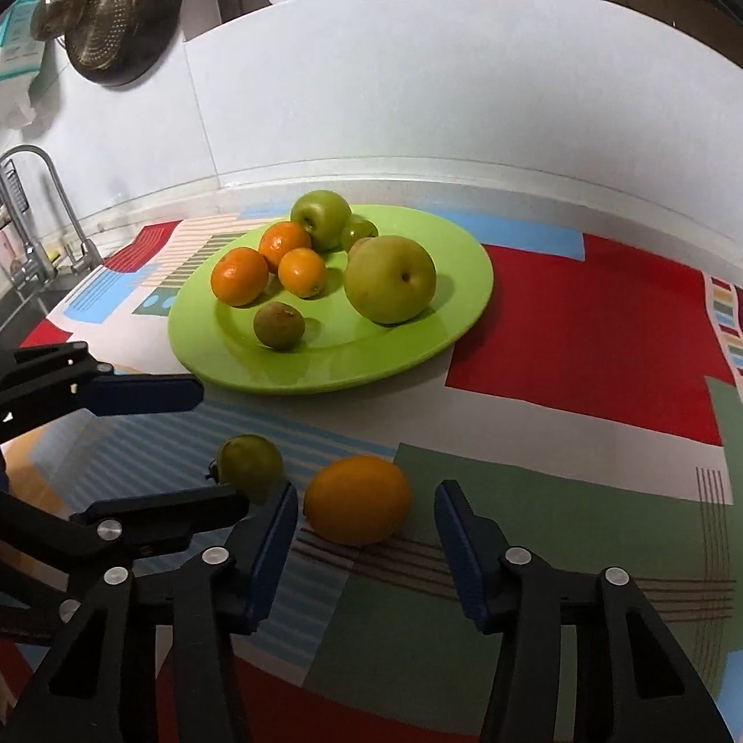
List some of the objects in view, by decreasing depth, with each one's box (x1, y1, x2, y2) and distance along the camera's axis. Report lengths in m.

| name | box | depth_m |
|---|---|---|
| green apple | [290, 190, 351, 252] | 0.235 |
| green apple | [340, 214, 379, 252] | 0.233 |
| yellow-orange oval fruit | [278, 248, 327, 299] | 0.207 |
| green plate | [169, 205, 493, 394] | 0.180 |
| small green fruit | [253, 302, 305, 351] | 0.178 |
| green apple | [343, 235, 437, 325] | 0.166 |
| yellow-orange oval fruit | [303, 456, 412, 546] | 0.110 |

